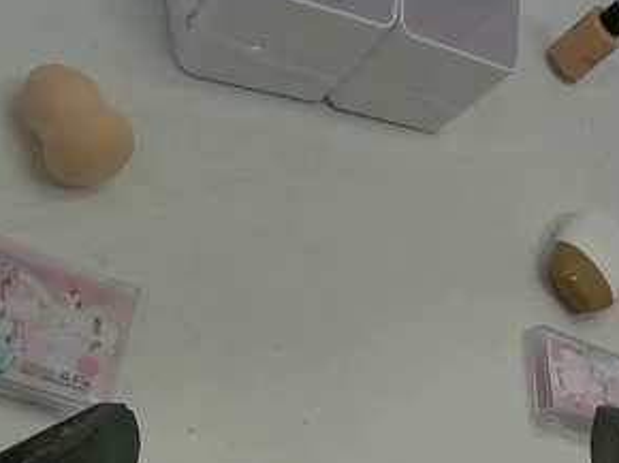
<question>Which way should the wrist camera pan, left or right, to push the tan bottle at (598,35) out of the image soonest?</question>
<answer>Left.</answer>
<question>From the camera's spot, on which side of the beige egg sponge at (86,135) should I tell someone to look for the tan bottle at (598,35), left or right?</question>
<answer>Right.</answer>
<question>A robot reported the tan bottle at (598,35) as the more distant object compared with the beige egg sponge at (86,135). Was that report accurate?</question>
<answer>Yes.</answer>
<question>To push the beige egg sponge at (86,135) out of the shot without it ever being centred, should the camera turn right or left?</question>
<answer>Right.</answer>
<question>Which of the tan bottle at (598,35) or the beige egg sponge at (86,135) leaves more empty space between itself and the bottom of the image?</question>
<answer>The tan bottle.</answer>
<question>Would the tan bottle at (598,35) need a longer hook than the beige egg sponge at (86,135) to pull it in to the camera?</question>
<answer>Yes.</answer>
